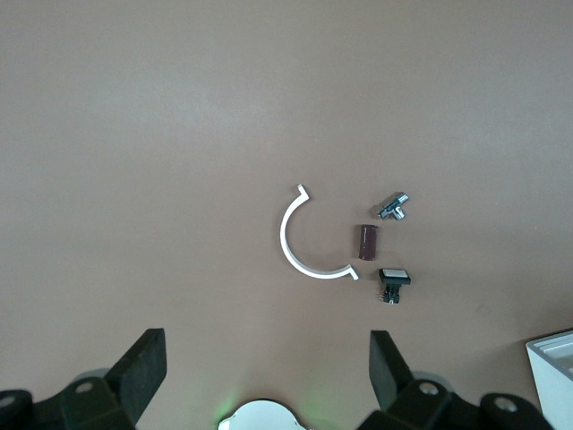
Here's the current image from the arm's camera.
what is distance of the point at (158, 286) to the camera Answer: That's 67.4 cm.
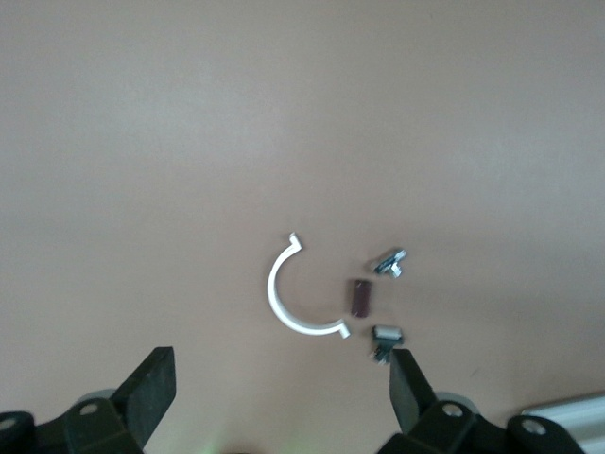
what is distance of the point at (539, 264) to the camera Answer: That's 61.6 cm.
